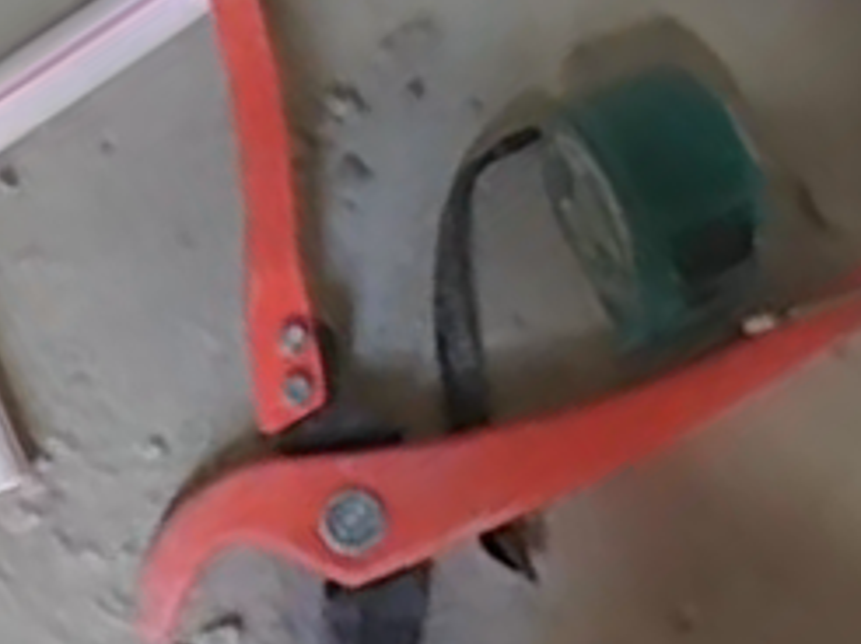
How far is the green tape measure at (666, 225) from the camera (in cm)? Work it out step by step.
Opposite edges: (603, 83), (722, 318)
Real size: about 6.7 cm
Size in the image = sqrt((722 - 603)^2 + (318 - 83)^2) = 263 px
Focal length: about 2040 px
Depth = focal length * real size / size in the image = 2040 * 6.7 / 263 = 52.0 cm
